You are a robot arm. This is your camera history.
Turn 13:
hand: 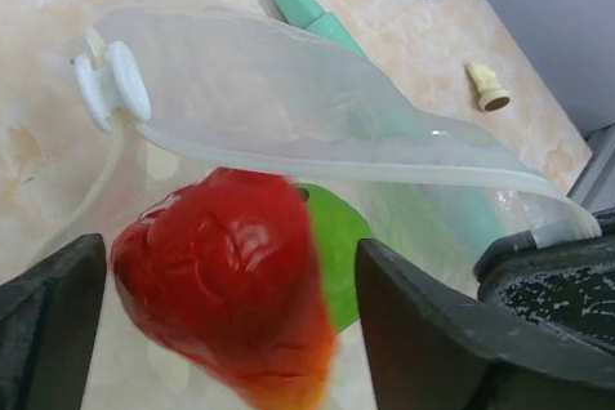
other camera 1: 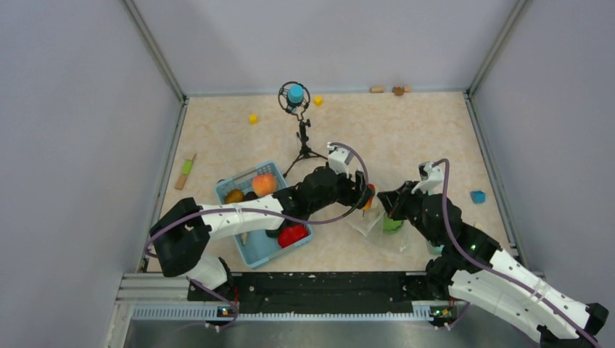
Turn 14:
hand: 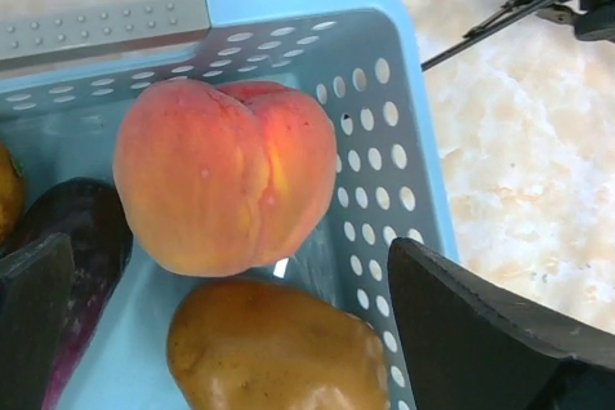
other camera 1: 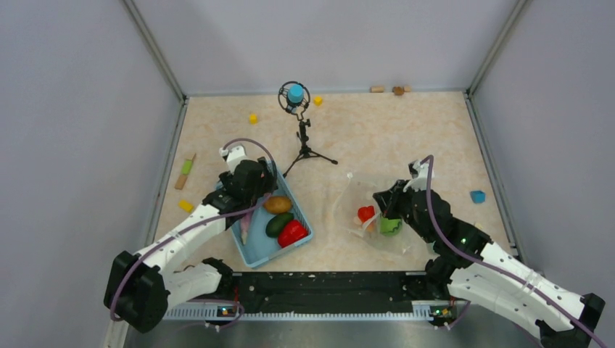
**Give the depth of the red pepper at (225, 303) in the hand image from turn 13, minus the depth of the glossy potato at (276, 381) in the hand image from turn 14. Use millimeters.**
-58 millimetres.

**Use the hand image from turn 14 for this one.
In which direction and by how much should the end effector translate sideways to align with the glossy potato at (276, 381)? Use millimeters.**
Right by 17 millimetres.

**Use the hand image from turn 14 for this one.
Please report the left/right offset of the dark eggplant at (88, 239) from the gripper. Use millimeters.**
Left by 49 millimetres.

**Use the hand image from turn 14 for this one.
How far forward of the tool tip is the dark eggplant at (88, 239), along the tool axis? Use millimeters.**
31 millimetres.

